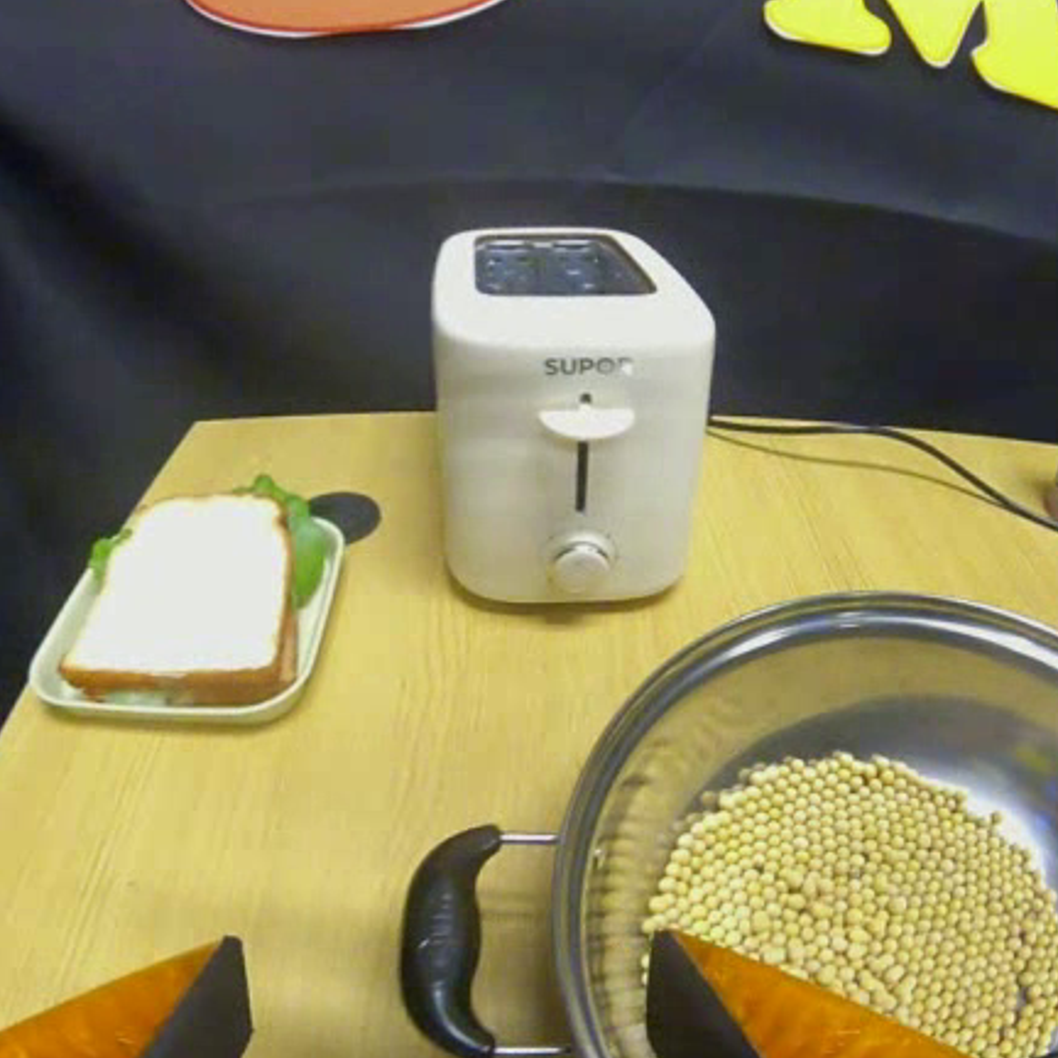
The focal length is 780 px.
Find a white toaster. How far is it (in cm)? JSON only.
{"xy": [571, 324], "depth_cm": 28.6}
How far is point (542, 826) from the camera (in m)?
0.27
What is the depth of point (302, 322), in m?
0.56
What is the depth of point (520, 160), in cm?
47.9
